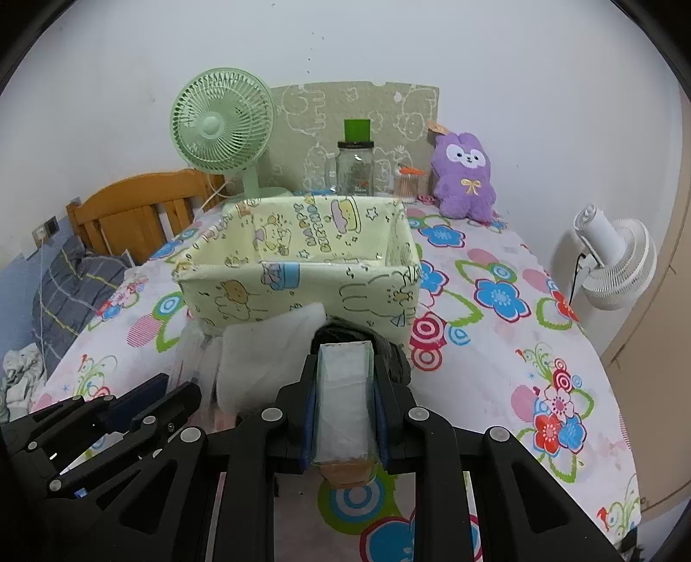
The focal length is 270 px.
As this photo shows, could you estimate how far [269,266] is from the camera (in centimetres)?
17.7

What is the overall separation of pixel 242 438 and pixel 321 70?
26.71 inches

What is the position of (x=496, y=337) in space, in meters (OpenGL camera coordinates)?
(0.161, -0.043, -0.245)

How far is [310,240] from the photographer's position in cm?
32.2

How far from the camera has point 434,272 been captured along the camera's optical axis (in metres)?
0.34

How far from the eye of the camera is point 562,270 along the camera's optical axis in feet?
2.17

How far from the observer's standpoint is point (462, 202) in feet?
1.53

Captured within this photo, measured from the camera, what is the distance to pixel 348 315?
200 millimetres

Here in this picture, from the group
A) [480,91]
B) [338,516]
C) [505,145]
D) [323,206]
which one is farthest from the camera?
[505,145]

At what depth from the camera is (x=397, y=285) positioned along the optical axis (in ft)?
0.58

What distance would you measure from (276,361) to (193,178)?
683 millimetres

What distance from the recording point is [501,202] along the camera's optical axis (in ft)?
1.91

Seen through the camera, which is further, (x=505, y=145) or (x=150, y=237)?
(x=150, y=237)

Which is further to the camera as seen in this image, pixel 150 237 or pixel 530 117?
pixel 150 237

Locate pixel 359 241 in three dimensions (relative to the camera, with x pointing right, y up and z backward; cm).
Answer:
(1.9, 6.7, -31.5)

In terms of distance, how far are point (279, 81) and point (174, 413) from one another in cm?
68.1

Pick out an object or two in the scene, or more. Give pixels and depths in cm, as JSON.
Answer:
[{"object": "fabric box", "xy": [298, 277], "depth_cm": 18.0}, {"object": "flowered sheet", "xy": [497, 346], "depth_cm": 23.6}]

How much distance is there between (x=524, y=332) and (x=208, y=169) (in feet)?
1.90
